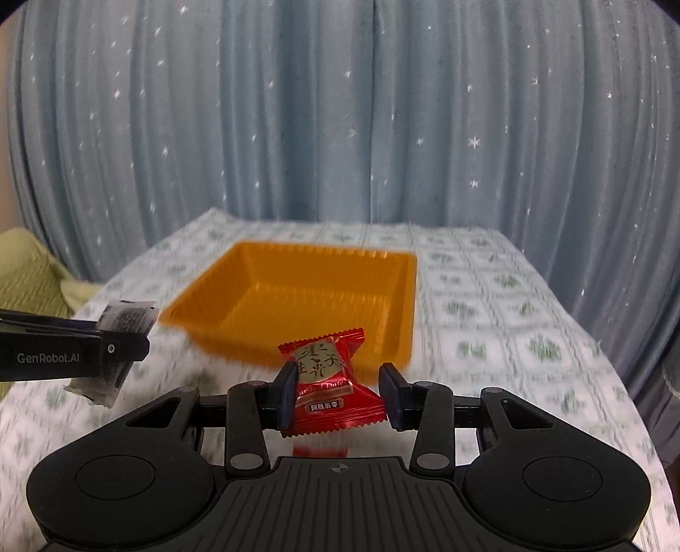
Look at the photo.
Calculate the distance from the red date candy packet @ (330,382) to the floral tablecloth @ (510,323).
Roughly 35.3 centimeters in a straight line.
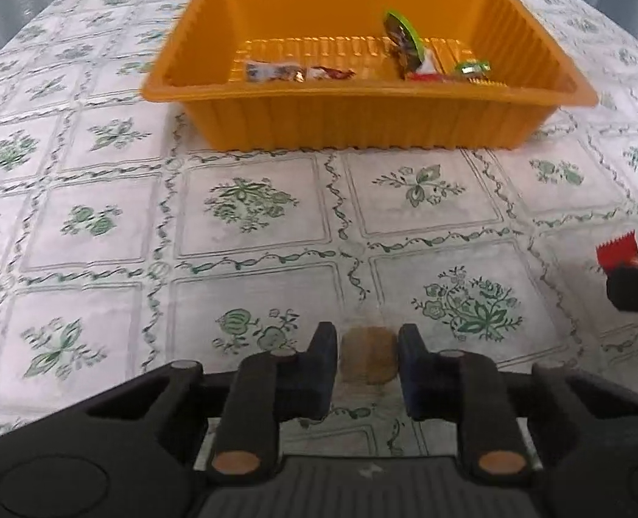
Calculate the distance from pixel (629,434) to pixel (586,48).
Roughly 49.7 centimeters in a straight line.
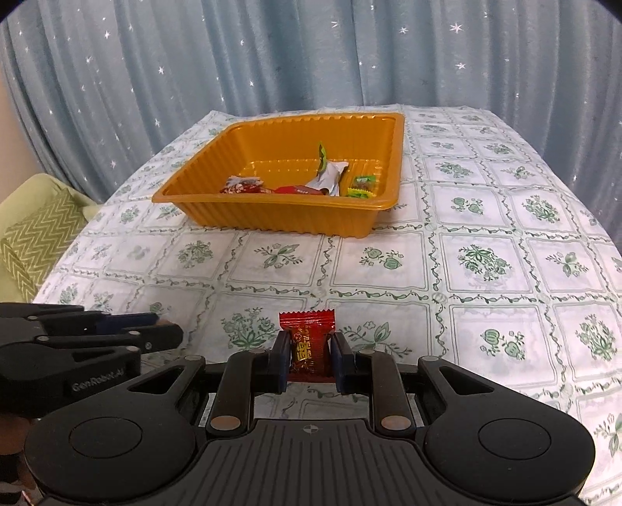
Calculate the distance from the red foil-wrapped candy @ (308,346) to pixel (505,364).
Roughly 14.5 centimeters in a straight line.
